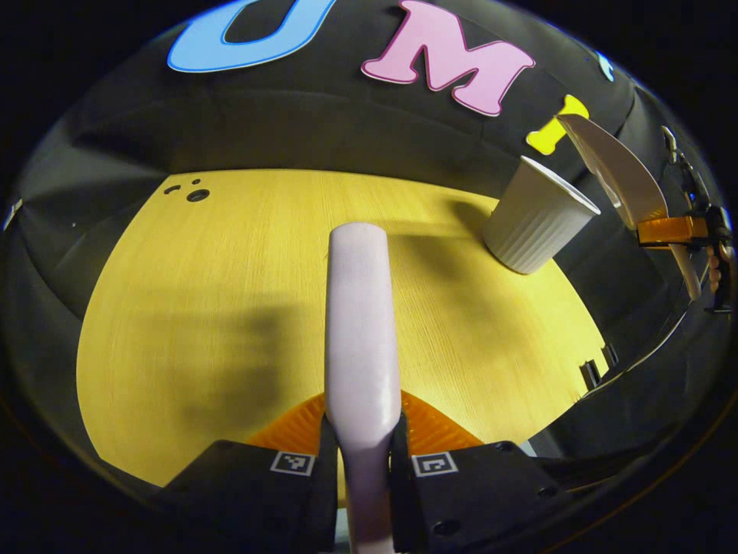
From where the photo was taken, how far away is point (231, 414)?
0.197m

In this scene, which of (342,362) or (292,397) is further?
(292,397)

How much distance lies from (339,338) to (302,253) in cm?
29.8

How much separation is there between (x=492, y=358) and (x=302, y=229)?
40.4 cm

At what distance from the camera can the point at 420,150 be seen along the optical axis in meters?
0.545

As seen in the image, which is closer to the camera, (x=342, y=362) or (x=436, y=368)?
(x=342, y=362)

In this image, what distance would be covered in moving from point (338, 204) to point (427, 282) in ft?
0.858

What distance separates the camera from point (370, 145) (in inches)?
20.36

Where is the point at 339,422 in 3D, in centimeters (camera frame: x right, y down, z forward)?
(-1.3, 7.3, 9.2)

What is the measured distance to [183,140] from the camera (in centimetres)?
35.9

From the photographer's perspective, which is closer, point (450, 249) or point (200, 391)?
point (200, 391)

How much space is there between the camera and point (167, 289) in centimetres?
26.8

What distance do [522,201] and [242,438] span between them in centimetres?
62.1

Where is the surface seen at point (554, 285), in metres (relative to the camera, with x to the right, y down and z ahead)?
(0.506, 0.022, 0.530)

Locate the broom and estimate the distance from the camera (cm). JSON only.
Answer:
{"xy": [361, 323], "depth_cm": 11.4}

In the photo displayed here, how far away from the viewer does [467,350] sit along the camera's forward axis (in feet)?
1.100

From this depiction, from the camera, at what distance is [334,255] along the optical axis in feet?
0.437

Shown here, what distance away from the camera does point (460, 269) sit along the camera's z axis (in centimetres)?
45.6
